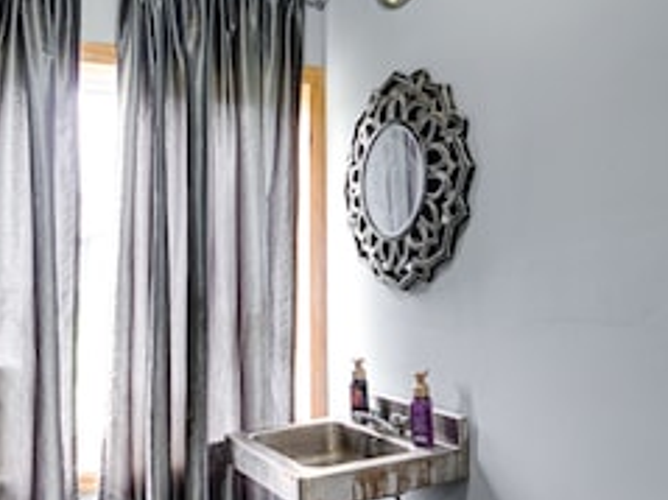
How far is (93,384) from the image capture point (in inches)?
104

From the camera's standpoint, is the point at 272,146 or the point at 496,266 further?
the point at 272,146

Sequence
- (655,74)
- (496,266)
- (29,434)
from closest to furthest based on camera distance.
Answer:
(655,74)
(496,266)
(29,434)

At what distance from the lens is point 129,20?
263 centimetres

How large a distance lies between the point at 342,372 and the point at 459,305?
756 mm

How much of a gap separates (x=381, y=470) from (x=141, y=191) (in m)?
1.13

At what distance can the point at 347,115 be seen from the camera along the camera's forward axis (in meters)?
2.76

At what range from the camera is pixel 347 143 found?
273cm

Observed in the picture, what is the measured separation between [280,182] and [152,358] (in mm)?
685

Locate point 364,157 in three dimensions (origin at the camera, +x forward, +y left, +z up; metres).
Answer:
(2.57, -0.10, 0.27)

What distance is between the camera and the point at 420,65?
2.38m

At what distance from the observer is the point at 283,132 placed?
109 inches

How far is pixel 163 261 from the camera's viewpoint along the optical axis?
260 centimetres

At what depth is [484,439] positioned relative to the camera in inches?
81.8

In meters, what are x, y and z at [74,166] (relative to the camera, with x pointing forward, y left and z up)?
(2.53, 0.74, 0.24)

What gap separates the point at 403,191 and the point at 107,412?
1.11 meters

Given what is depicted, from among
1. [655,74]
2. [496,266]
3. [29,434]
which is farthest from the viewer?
[29,434]

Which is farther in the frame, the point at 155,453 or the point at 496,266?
the point at 155,453

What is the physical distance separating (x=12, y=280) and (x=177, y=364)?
52 cm

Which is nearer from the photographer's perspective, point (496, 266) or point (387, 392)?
point (496, 266)

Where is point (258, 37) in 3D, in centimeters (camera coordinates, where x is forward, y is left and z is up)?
(278, 23, 67)

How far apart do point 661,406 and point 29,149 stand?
1823mm

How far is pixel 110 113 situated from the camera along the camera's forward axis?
2.74m
